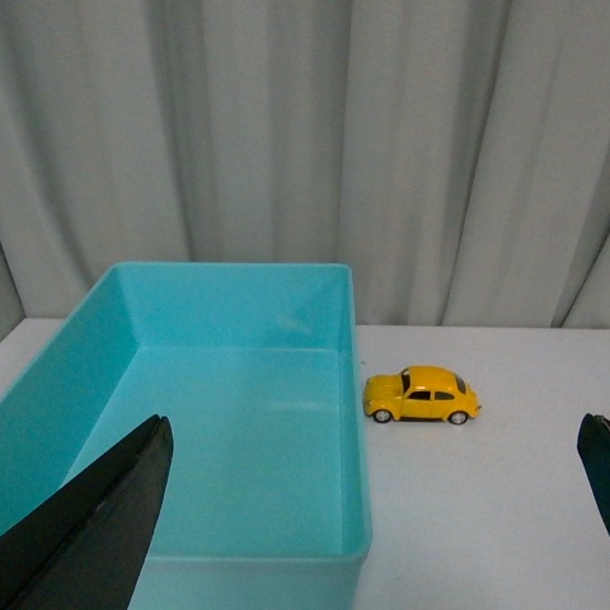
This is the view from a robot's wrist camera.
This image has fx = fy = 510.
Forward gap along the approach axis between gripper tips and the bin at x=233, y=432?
25.8 cm
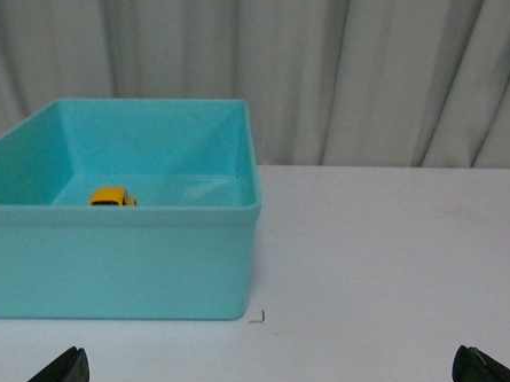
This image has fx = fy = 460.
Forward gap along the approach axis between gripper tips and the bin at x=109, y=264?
21.3 cm
